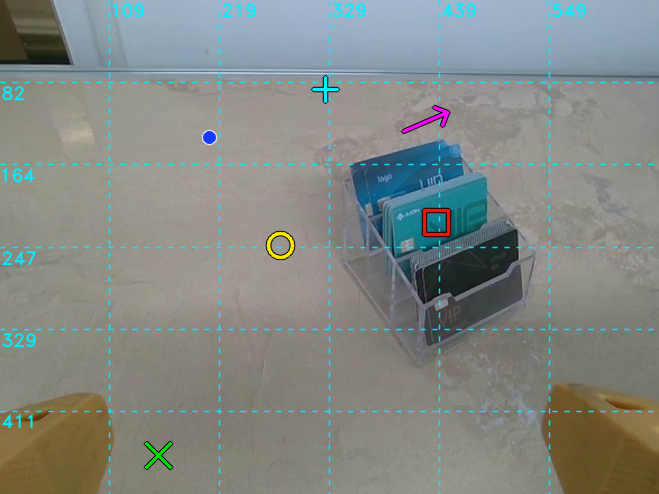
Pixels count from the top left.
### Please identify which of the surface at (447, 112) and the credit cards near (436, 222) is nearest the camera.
credit cards near (436, 222)

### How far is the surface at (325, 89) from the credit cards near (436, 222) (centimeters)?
26.3

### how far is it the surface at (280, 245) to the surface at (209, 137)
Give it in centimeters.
14.8

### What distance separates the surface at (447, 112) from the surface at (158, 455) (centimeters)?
43.4

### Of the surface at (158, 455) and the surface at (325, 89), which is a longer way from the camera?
surface at (325, 89)

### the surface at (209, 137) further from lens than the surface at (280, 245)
Yes

